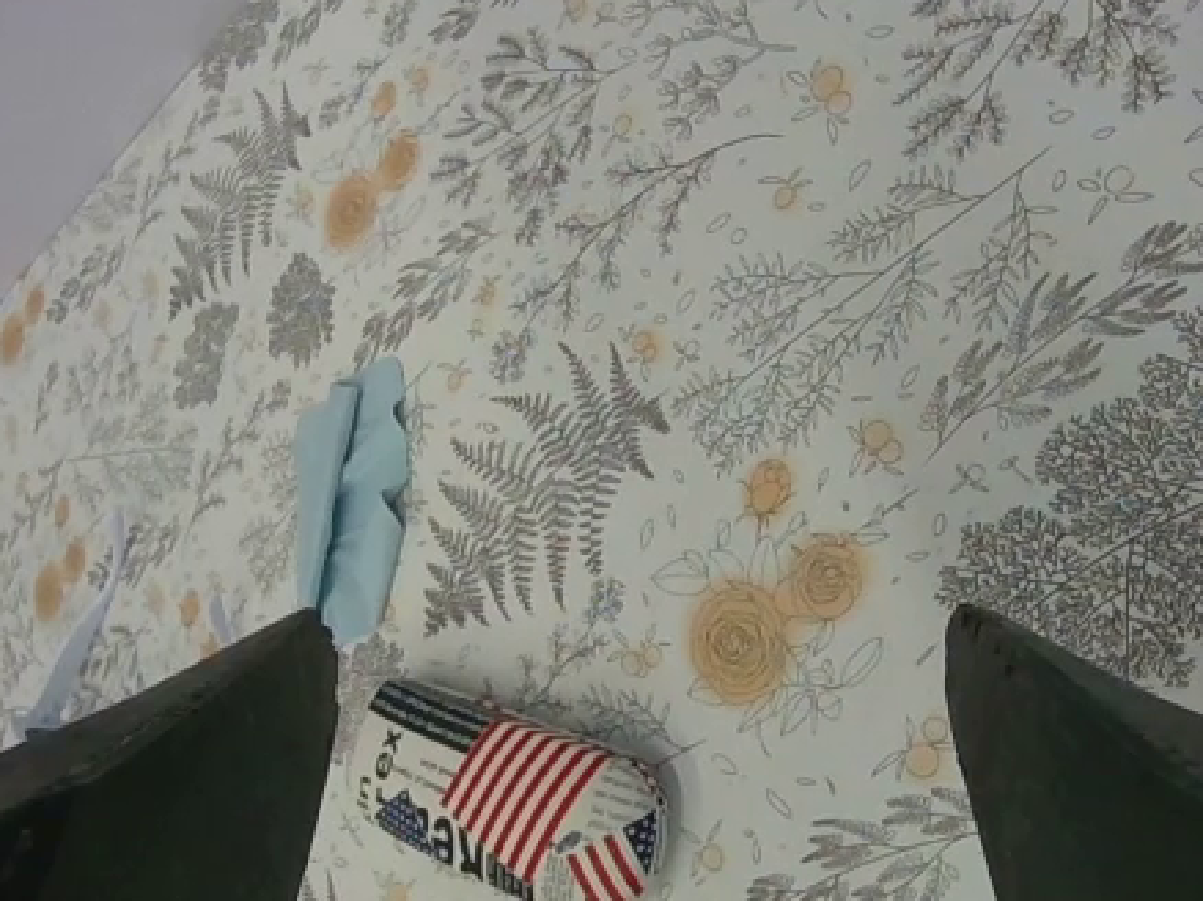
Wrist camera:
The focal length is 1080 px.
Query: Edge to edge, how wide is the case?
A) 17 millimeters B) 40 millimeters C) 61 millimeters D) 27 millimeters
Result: C
